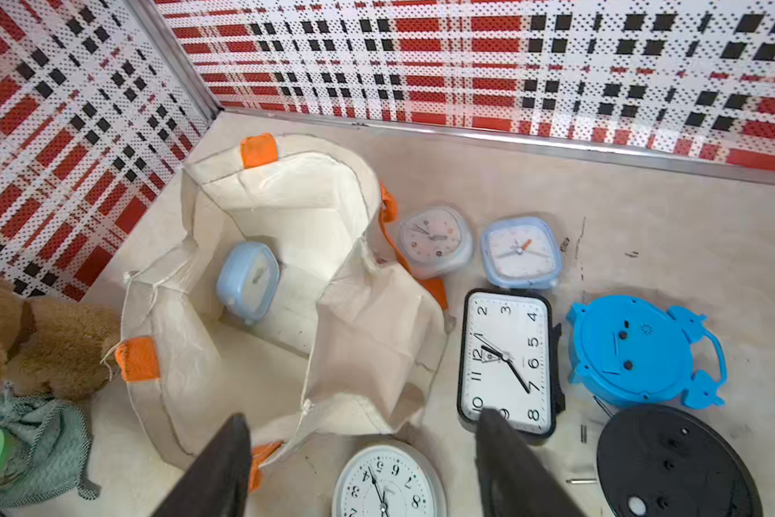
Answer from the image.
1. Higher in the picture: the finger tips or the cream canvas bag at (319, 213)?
the cream canvas bag at (319, 213)
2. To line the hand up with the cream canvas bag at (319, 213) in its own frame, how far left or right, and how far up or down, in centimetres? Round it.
left by 5, down by 14
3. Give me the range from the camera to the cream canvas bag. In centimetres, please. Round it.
52
